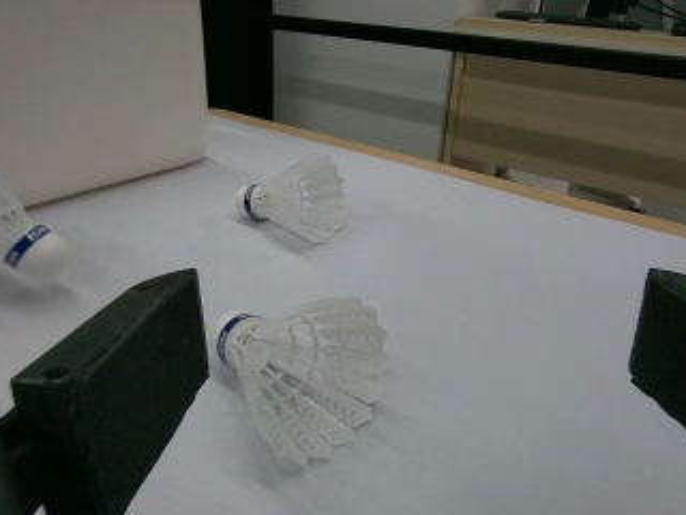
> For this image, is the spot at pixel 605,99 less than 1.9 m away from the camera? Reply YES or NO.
YES
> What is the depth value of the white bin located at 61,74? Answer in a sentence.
It's roughly 0.341 m from the lens.
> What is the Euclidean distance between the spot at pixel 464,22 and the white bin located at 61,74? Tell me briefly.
About 1.281 m.
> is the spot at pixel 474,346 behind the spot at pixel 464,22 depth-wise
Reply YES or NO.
NO
